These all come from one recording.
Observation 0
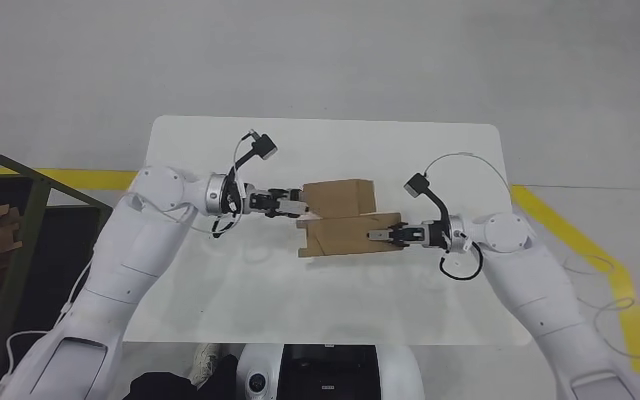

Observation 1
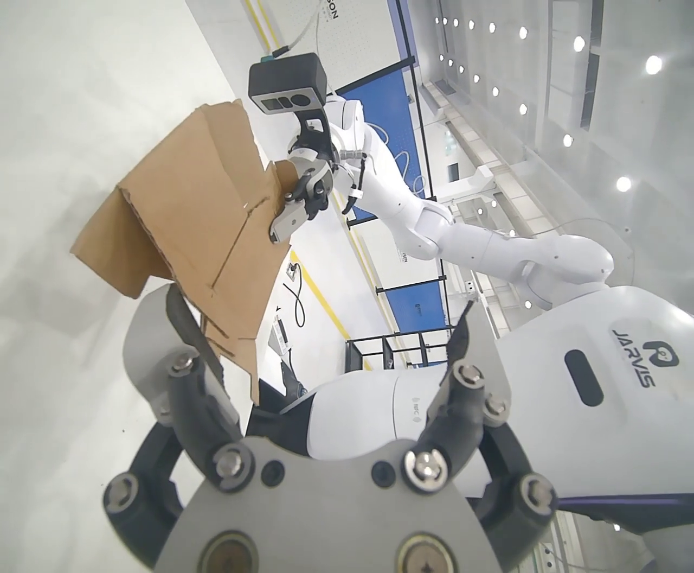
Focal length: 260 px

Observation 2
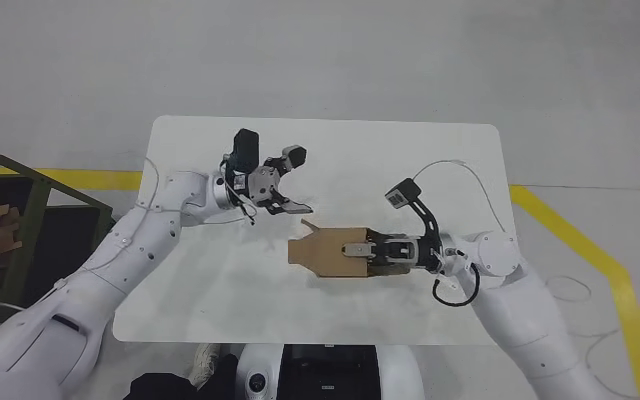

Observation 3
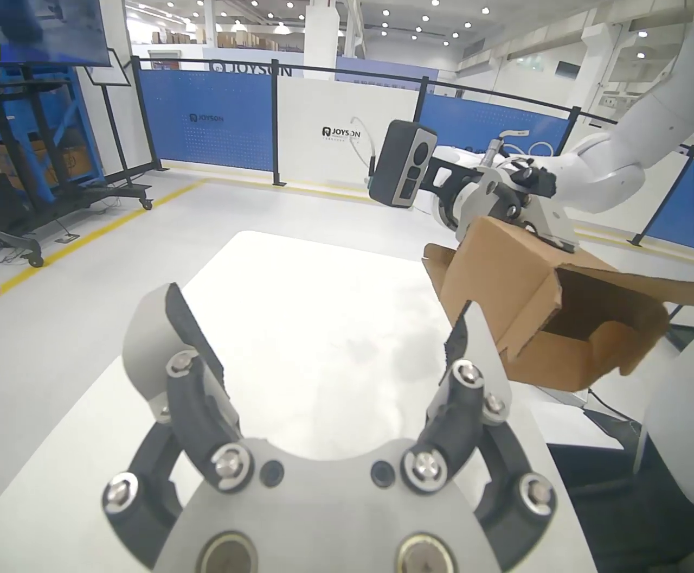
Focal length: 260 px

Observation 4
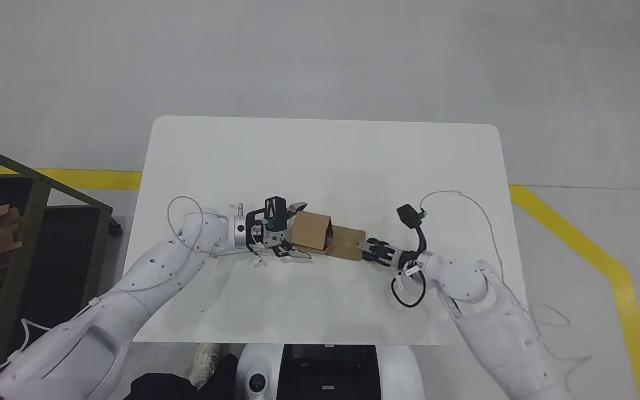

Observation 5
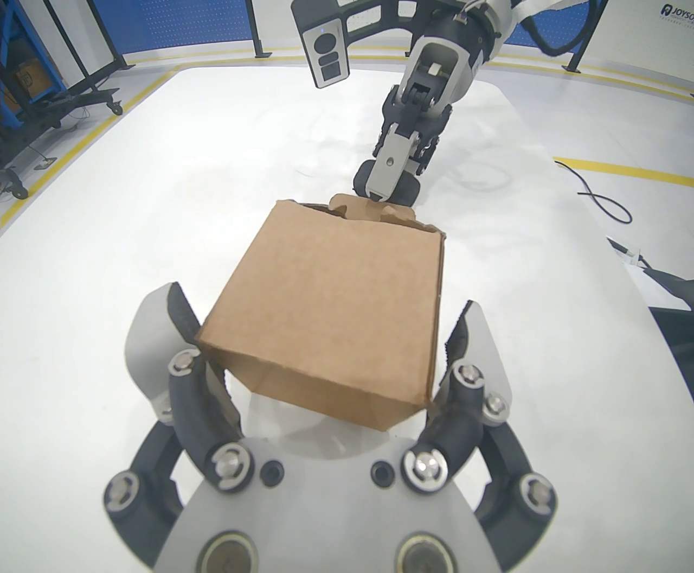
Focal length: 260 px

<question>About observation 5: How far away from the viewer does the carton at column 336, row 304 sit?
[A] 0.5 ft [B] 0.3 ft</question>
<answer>[B] 0.3 ft</answer>
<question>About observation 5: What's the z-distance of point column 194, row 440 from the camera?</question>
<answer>0.2 ft.</answer>
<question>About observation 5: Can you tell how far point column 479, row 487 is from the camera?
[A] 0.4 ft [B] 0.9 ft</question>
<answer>[A] 0.4 ft</answer>
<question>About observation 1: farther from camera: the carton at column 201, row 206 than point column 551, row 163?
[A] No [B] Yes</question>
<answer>[A] No</answer>
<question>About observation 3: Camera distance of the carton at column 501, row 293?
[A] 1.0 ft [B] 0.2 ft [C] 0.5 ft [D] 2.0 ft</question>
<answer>[C] 0.5 ft</answer>
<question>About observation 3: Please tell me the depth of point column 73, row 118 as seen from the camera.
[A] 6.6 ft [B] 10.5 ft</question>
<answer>[A] 6.6 ft</answer>
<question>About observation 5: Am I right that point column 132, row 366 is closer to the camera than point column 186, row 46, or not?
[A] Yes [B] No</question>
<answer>[A] Yes</answer>
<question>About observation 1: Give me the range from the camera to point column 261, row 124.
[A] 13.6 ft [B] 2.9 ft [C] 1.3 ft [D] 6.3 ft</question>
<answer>[D] 6.3 ft</answer>
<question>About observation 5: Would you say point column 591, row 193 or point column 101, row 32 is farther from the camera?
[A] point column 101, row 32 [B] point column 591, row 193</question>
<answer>[A] point column 101, row 32</answer>
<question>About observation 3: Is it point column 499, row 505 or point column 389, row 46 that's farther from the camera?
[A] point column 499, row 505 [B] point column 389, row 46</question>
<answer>[B] point column 389, row 46</answer>
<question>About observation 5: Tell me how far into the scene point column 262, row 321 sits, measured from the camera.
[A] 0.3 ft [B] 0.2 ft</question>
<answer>[A] 0.3 ft</answer>
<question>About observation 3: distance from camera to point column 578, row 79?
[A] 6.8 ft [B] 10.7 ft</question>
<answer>[B] 10.7 ft</answer>
